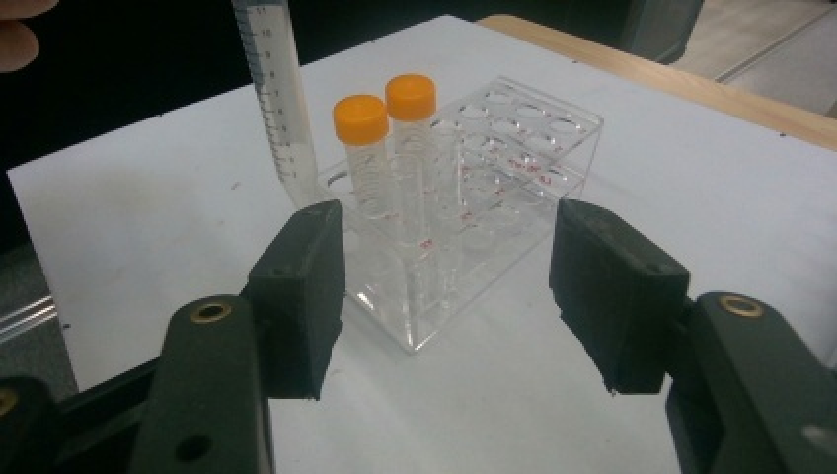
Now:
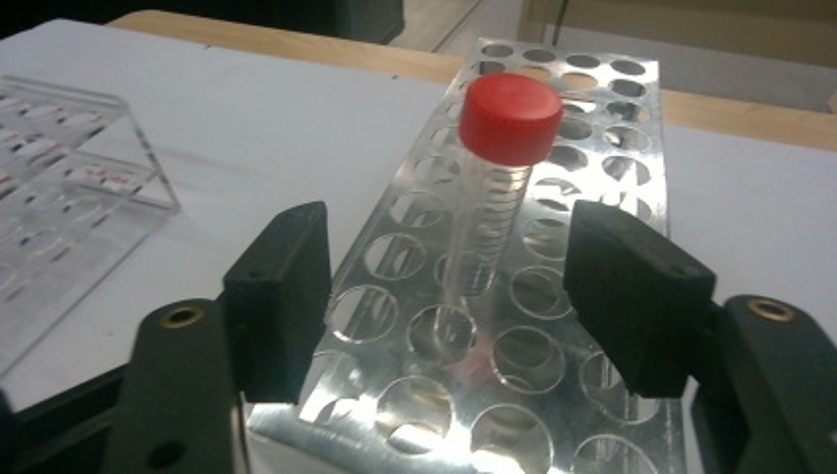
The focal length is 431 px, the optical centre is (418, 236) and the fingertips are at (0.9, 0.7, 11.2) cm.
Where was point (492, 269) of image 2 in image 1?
out of view
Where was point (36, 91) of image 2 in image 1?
[526, 95]
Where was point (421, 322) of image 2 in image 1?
out of view
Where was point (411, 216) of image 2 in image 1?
out of view
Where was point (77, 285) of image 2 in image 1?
[509, 257]
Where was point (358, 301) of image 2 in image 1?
out of view
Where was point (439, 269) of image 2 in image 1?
out of view
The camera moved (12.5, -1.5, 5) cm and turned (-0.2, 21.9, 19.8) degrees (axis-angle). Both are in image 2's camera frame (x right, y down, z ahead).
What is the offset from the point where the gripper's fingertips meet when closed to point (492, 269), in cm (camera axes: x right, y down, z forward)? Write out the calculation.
In image 1: out of view, so can't triangulate
Depth ≈ 12.5 cm
Right of the camera = (x − centre x) × depth / focal length = (492 − 418) × 12.5 / 431 = 2.1 cm
Down from the camera = (y − centre y) × depth / focal length = (269 − 236) × 12.5 / 431 = 1.0 cm
Offset = (right, down, depth) − fingertips = (2.1, 1.0, 12.5) − (0.9, 0.7, 11.2) = (1.2, 0.3, 1.3) cm
Is that point where the fingertips would close? maybe
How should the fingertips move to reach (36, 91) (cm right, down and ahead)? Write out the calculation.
In image 1: (526, 95)
Lens distortion: small
Without the rotation = (526, 95) rotated by (0.2, -21.9, -19.8) degrees = (307, 94)
Shift in x = 307 − 36 = 271 px
Pixels from centre = 307 − 418 = -111 px
Depth = (focal length × move right − pixels from centre × move ahead) / shift = (431 × 12.5 − (-111) × 5) / 271 = (5387.5 − (-555)) / 271 = 5942.5 / 271 = 21.9 cm
Right of the camera ≈ -19.6 cm
Down from the camera ≈ -7.4 cm
Offset = (right, down, depth) − fingertips = (-19.6, -7.4, 21.9) − (0.9, 0.7, 11.2) = (-20.5, -8.1, 10.7) cm
Is that point where the fingertips would close? no
